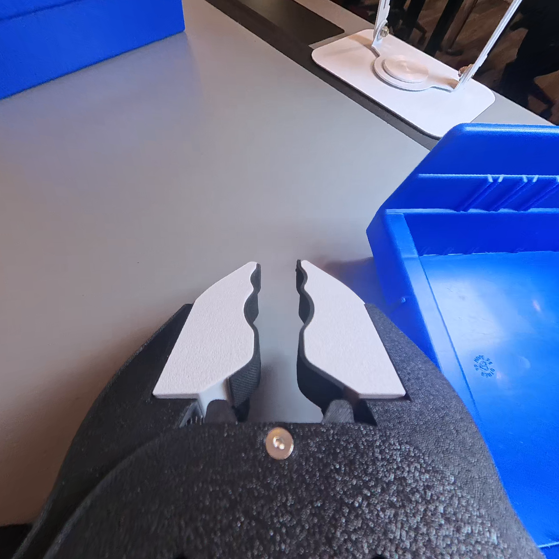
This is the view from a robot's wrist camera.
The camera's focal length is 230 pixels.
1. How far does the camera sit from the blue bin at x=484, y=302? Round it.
Close to 0.19 m.
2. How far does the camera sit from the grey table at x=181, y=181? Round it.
Close to 0.22 m.
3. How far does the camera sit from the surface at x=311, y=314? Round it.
Close to 0.09 m.
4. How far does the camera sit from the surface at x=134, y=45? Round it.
Close to 0.29 m.
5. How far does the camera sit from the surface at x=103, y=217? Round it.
Close to 0.19 m.
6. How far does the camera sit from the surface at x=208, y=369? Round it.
Close to 0.07 m.
